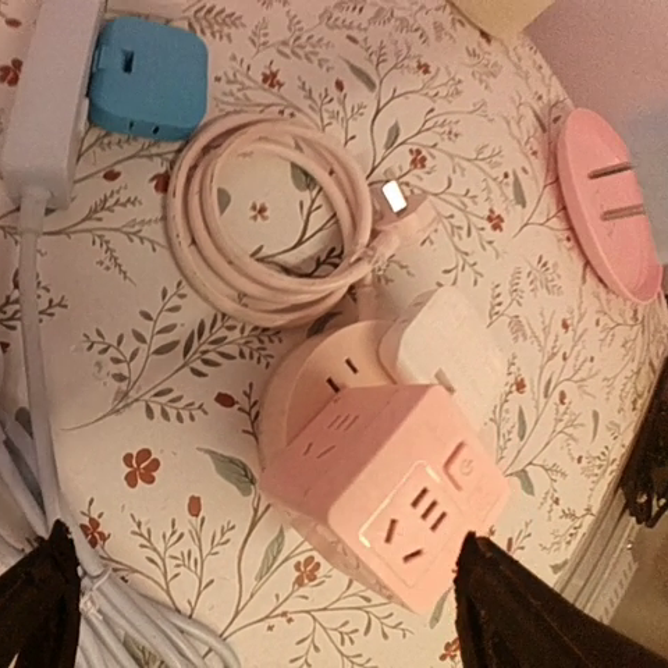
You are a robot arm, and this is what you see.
If you cut out the white plug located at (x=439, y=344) and the blue adapter and pasted them in a row keeping their left-to-right order, which would be leftmost, the white plug or the blue adapter?
A: the blue adapter
B: the white plug
A
Cutting the print down the middle and keeping only the right piece, would you still have most of the blue adapter?
A: no
B: yes
A
Would it be wrong to say the gripper is to the right of the white plug in the wrist camera image?
A: yes
B: no
A
If pixel rows were numbered from the bottom of the photo upward, which of the white plug or the blue adapter would sit on a higher-numbered row?
A: the white plug
B: the blue adapter
B
In top-left-origin pixel coordinates, would checking whether the y of the white plug is below the y of the blue adapter numerically return true?
A: yes
B: no
B
